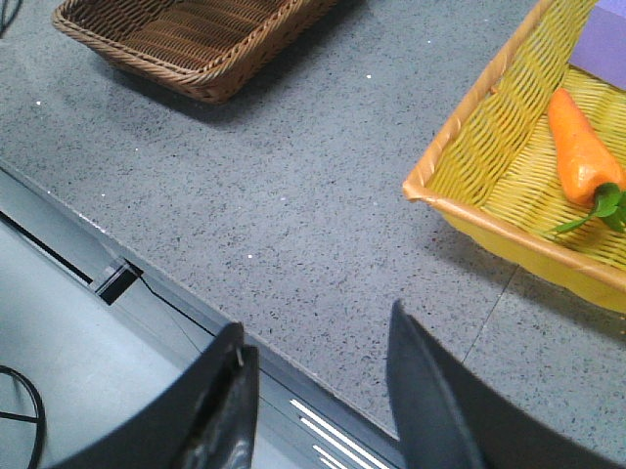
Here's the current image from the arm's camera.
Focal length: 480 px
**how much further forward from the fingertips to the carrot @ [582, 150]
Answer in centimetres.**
24.9 cm

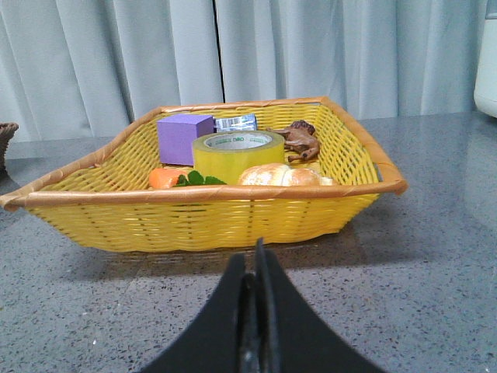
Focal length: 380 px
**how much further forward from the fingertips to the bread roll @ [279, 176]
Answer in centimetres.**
20.5 cm

